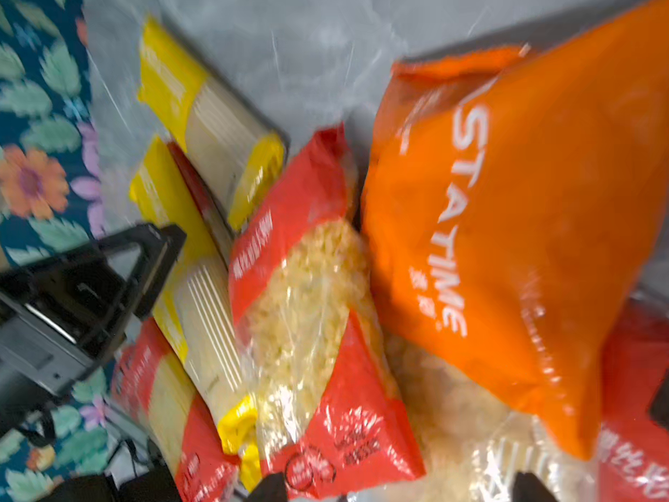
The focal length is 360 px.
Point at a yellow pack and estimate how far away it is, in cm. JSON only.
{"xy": [234, 150], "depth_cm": 32.4}
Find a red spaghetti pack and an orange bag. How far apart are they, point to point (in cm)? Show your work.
Red spaghetti pack: at (335, 433), depth ~ 18.8 cm
Orange bag: at (529, 145), depth ~ 13.5 cm
Difference across the image ~ 14.4 cm
Depth difference = 18.8 - 13.5 = 5.3 cm
Straight-line distance = sqrt(difference across the image**2 + depth difference**2) = sqrt(14.4**2 + 5.3**2) = 15.3 cm
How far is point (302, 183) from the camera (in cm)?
22.8
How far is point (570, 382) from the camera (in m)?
0.13
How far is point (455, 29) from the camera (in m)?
0.22
